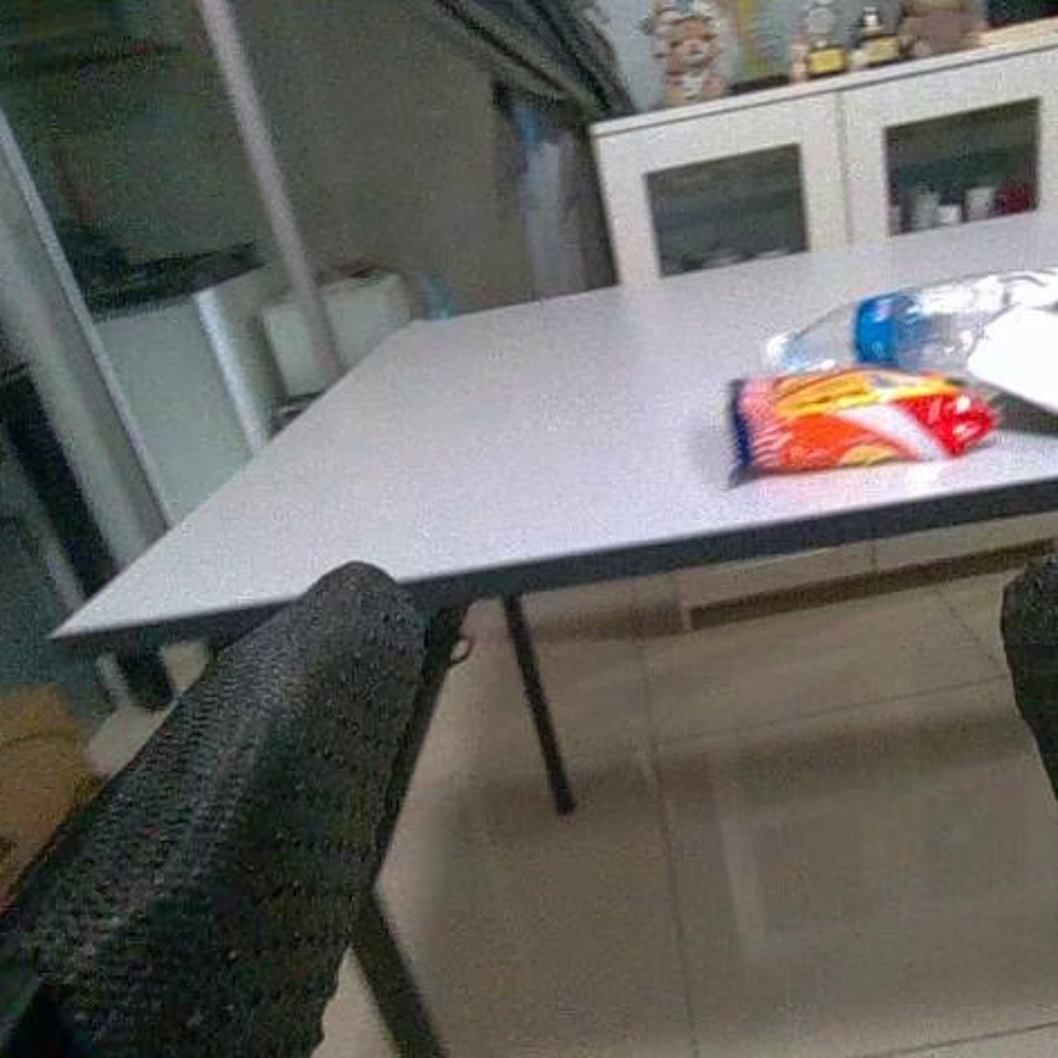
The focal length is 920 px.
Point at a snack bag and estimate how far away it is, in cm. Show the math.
Pixel: (861, 415)
Endpoints: (735, 427), (987, 406)
Span in the image = √((987 − 735)² + (427 − 406)²) = 253 px
Physical span ≈ 12.1 cm
Depth = focal length × physical span ÷ span in the image = 920 × 12.1 ÷ 253 = 44.0 cm
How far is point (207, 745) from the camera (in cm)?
6.6
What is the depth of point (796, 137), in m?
1.31
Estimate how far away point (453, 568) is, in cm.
41.5
